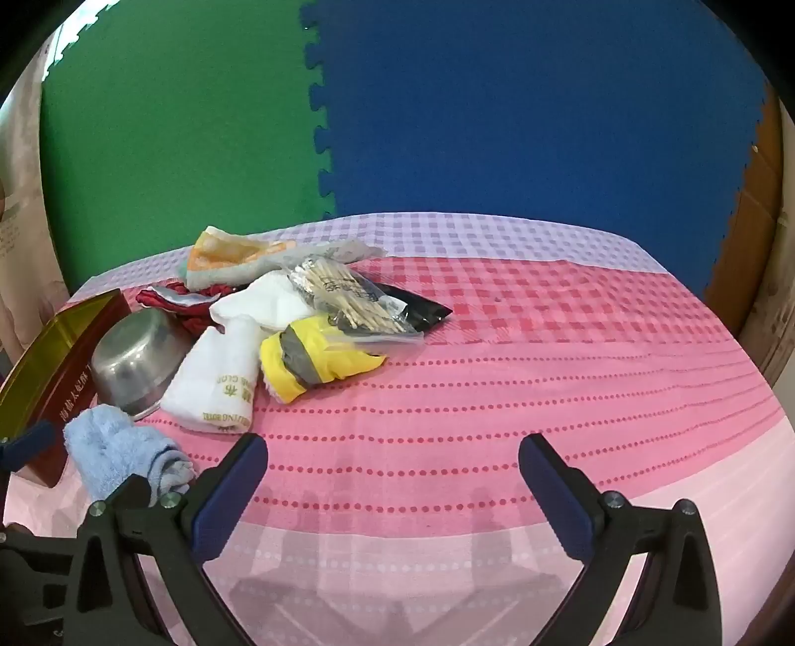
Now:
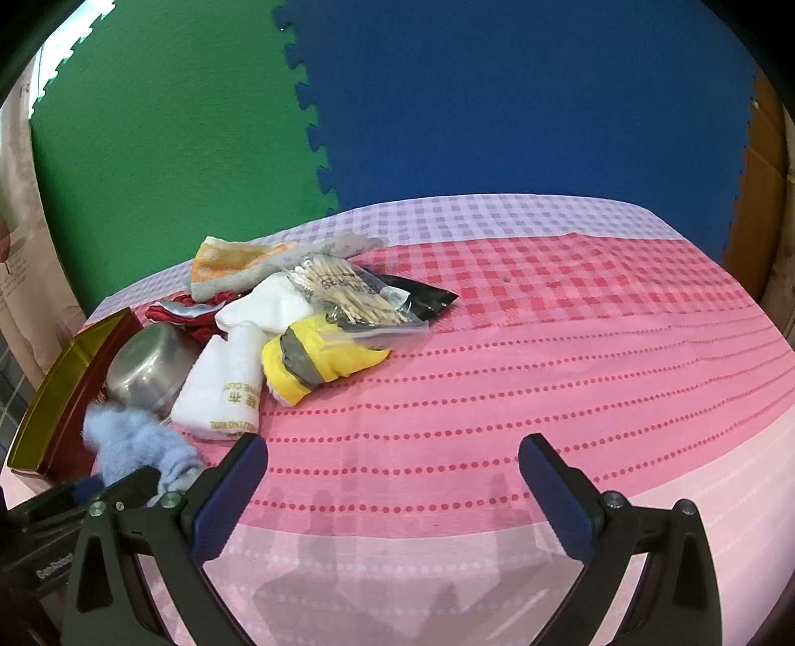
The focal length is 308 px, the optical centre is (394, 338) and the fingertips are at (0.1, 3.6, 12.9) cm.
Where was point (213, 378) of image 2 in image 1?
[206, 369]
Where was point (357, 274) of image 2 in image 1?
[357, 280]
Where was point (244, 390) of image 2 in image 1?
[240, 383]
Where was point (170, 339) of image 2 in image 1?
[161, 326]
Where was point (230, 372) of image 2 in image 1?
[226, 365]
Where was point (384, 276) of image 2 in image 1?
[381, 285]
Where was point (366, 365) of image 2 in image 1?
[362, 370]
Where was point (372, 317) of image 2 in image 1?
[372, 323]
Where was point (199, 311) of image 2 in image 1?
[193, 301]
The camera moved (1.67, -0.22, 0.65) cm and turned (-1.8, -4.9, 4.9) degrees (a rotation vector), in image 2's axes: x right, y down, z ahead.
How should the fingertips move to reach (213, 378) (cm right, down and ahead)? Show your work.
Match in image 1: (206, 369)
Lens distortion: large, but it has little effect on this depth
With the camera's turn undone = (206, 369) rotated by (1.8, 4.9, -4.9) degrees = (244, 372)
Shift in x = 244 - 213 = 31 px
Pixels from centre = 244 - 394 = -150 px
Depth = (focal length * move right - pixels from centre * move ahead) / shift = (308 * 1.67 - (-150) * 0.65) / 31 = (514.36 - (-97.5)) / 31 = 611.86 / 31 = 19.7 cm
Right of the camera ~ -13.3 cm
Down from the camera ~ 3.0 cm
Offset = (right, down, depth) - fingertips = (-13.3, 3.0, 19.7) - (0.1, 3.6, 12.9) = (-13.4, -0.6, 6.8) cm
Is that point where the fingertips would close? no
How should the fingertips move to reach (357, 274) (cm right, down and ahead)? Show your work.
Match in image 1: (357, 280)
Lens distortion: small
With the camera's turn undone = (357, 280) rotated by (1.8, 4.9, -4.9) degrees = (378, 273)
Shift in x = 378 - 357 = 21 px
Pixels from centre = 378 - 394 = -16 px
Depth = (focal length * move right - pixels from centre * move ahead) / shift = (308 * 1.67 - (-16) * 0.65) / 21 = (514.36 - (-10.4)) / 21 = 524.76 / 21 = 25.0 cm
Right of the camera = (x - centre x) * depth / focal length = (357 - 394) * 25.0 / 308 = -3.0 cm
Down from the camera = (y - centre y) * depth / focal length = (274 - 338) * 25.0 / 308 = -5.2 cm
Offset = (right, down, depth) - fingertips = (-3.0, -5.2, 25.0) - (0.1, 3.6, 12.9) = (-3.1, -8.8, 12.1) cm
Is that point where the fingertips would close? no
